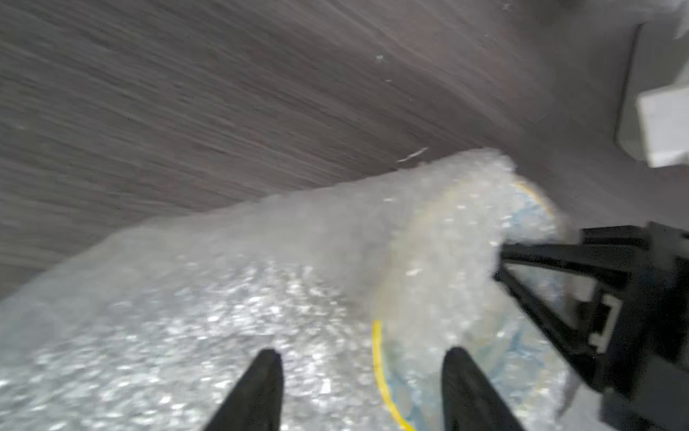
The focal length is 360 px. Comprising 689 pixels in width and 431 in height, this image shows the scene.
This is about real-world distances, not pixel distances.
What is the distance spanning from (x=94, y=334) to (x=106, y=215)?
1.69 inches

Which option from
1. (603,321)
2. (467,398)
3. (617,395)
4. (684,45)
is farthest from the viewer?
(684,45)

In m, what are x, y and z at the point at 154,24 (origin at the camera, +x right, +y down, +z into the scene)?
(-0.076, -0.071, 0.137)

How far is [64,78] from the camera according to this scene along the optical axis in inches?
5.02

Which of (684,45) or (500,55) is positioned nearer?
(500,55)

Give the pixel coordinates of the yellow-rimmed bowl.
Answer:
(411, 397)

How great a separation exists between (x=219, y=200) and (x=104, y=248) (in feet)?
0.149

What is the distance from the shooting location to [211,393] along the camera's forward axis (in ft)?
0.561

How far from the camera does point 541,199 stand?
0.186 metres

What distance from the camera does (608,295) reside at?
16.7 cm

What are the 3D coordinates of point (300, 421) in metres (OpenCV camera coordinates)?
(-0.022, 0.095, 0.196)

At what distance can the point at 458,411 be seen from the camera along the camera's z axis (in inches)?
3.44

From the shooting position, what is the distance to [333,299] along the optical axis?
19.7 cm

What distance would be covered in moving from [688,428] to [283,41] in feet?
0.707

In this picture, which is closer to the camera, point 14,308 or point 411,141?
point 14,308

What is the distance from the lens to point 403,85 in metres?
0.199

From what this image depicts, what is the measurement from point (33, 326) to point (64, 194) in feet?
0.147

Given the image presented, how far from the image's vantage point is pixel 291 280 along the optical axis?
0.606 ft
